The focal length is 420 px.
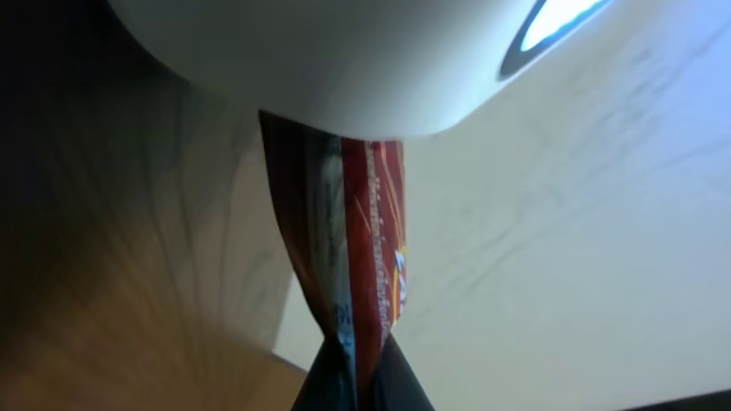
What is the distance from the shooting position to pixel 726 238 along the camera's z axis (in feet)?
0.759

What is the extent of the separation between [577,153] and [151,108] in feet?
0.693

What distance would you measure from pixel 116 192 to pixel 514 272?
292mm

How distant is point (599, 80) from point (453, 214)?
134mm

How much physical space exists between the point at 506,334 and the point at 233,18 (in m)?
0.403

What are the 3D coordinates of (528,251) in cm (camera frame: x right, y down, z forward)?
(11.6, 3.3, 30.3)

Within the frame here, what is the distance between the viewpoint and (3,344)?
0.089 meters

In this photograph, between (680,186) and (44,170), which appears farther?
(680,186)

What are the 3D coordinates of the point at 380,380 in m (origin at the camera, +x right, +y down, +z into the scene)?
(0.002, 0.029, 0.068)

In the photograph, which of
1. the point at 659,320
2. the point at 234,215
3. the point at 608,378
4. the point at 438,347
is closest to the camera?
the point at 234,215

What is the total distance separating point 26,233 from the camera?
0.080m

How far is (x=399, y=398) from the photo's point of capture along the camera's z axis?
63 mm

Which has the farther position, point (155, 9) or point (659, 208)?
point (659, 208)

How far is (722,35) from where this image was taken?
0.166 meters

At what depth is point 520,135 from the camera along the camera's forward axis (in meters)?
0.234

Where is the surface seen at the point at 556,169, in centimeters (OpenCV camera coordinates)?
(10.9, -2.1, 24.1)

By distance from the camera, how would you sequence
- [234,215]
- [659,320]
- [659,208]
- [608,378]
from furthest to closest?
[608,378] > [659,320] > [659,208] > [234,215]

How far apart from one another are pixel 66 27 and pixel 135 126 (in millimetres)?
32

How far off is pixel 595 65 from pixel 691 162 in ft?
0.236

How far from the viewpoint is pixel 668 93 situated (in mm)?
189

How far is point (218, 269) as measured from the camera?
0.739 feet

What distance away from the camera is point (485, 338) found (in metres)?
0.420

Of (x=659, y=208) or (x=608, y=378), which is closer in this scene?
(x=659, y=208)
